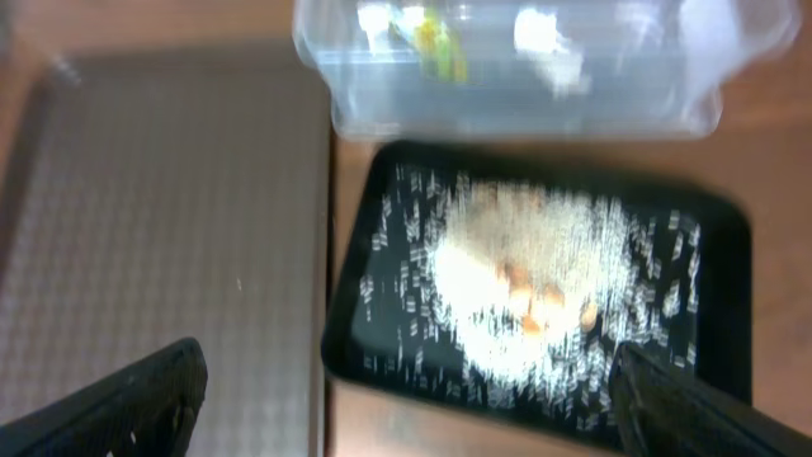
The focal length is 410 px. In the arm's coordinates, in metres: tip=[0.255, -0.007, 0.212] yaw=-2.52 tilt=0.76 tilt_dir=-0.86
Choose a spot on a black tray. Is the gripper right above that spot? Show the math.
Black tray: at (368, 305)
Going straight down, the gripper lands at: (429, 369)
Gap right in the picture ~ -0.047 m
Gap up in the picture ~ 0.048 m
Picture right, in the arm's axes = (cos(yaw), sin(yaw)) = (cos(-2.52), sin(-2.52)) = (-0.813, -0.582)
Picture up, in the arm's axes = (-sin(yaw), cos(yaw)) = (0.582, -0.813)
Move = gap right * picture right + gap up * picture up = -0.047 * (-0.813, -0.582) + 0.048 * (0.582, -0.813) = (0.066, -0.012) m
Target = tip + move = (0.255, -0.007) + (0.066, -0.012) = (0.321, -0.019) m
Distance to move = sqrt(0.066**2 + (-0.012)**2) = 0.067 m
Lined up (within 0.02 m)? 0.067 >= 0.02, so no
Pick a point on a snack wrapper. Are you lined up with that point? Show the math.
Snack wrapper: at (432, 31)
Going straight down, the gripper lands at: (429, 369)
Gap right in the picture ~ 0.007 m
Gap up in the picture ~ 0.297 m
Picture right, in the arm's axes = (cos(yaw), sin(yaw)) = (cos(-2.52), sin(-2.52)) = (-0.813, -0.582)
Picture up, in the arm's axes = (-sin(yaw), cos(yaw)) = (0.582, -0.813)
Move = gap right * picture right + gap up * picture up = 0.007 * (-0.813, -0.582) + 0.297 * (0.582, -0.813) = (0.167, -0.246) m
Target = tip + move = (0.255, -0.007) + (0.167, -0.246) = (0.422, -0.253) m
Distance to move = sqrt(0.167**2 + (-0.246)**2) = 0.297 m
Lined up (within 0.02 m)? 0.297 >= 0.02, so no
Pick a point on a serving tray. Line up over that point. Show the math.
Serving tray: at (165, 217)
Going straight down, the gripper lands at: (429, 369)
Gap right in the picture ~ -0.228 m
Gap up in the picture ~ 0.124 m
Picture right, in the arm's axes = (cos(yaw), sin(yaw)) = (cos(-2.52), sin(-2.52)) = (-0.813, -0.582)
Picture up, in the arm's axes = (-sin(yaw), cos(yaw)) = (0.582, -0.813)
Move = gap right * picture right + gap up * picture up = -0.228 * (-0.813, -0.582) + 0.124 * (0.582, -0.813) = (0.258, 0.032) m
Target = tip + move = (0.255, -0.007) + (0.258, 0.032) = (0.513, 0.025) m
Distance to move = sqrt(0.258**2 + 0.032**2) = 0.260 m
Already lined up (within 0.02 m)? 0.260 >= 0.02, so no
